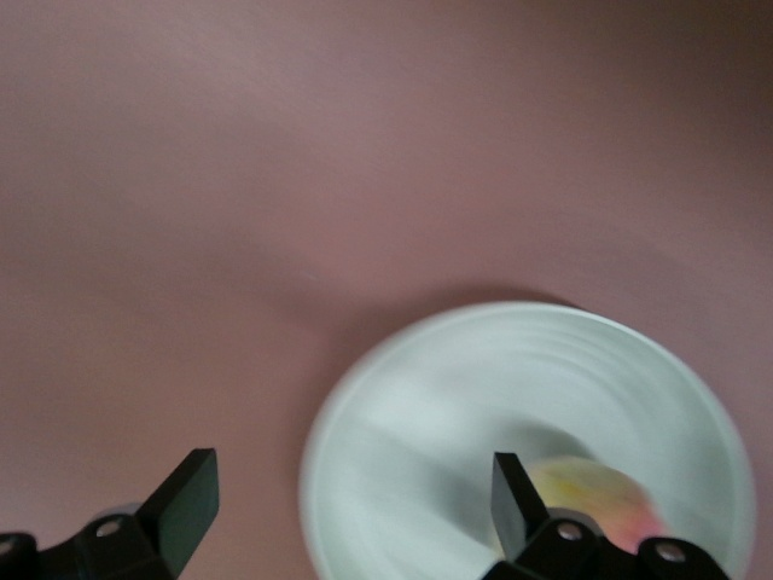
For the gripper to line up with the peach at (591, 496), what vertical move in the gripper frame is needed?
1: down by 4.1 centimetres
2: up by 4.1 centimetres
1: down by 4.1 centimetres
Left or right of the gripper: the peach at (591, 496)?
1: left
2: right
2: right
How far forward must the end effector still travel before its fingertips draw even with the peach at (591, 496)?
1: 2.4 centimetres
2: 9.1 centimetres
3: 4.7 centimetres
3: 4.7 centimetres
